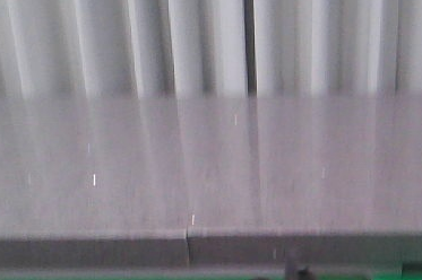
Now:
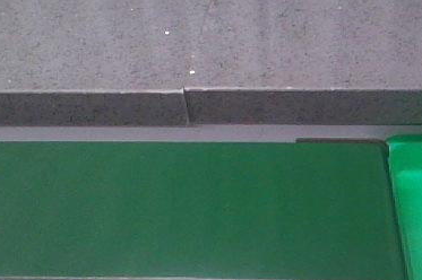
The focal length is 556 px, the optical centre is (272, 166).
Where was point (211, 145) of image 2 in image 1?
[208, 278]
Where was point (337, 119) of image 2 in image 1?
[323, 260]
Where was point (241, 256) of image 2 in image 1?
out of view
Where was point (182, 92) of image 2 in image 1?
[185, 236]
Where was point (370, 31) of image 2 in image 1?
[350, 190]
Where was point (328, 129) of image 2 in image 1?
[316, 270]
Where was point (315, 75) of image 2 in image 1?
[302, 221]
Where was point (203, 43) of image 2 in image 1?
[204, 198]
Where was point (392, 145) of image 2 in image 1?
out of view
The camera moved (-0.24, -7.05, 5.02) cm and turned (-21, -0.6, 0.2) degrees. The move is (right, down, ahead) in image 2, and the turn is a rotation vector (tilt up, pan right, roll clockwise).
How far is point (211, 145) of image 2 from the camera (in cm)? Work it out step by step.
In image 1: (208, 278)
Lens distortion: small
Without the rotation = (208, 278) rotated by (21, 0.6, -0.2) degrees = (214, 72)
Parallax in y = 72 − 145 = -73 px
Pixels from centre = 72 − 166 = -94 px
Depth = (focal length × move down − pixels from centre × move ahead) / parallax = (556 × (-7.05) − (-94) × 5.02) / (-73) = (-3919.8 − (-471.88)) / (-73) = -3447.92 / (-73) = 47.2 cm
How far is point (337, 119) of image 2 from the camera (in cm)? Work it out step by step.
In image 1: (323, 260)
Lens distortion: small
Without the rotation = (323, 260) rotated by (21, 0.6, -0.2) degrees = (329, 54)
Parallax in y = 54 − 119 = -65 px
Pixels from centre = 54 − 166 = -112 px
Depth = (focal length × move down − pixels from centre × move ahead) / parallax = (556 × (-7.05) − (-112) × 5.02) / (-65) = (-3919.8 − (-562.24)) / (-65) = -3357.56 / (-65) = 51.7 cm
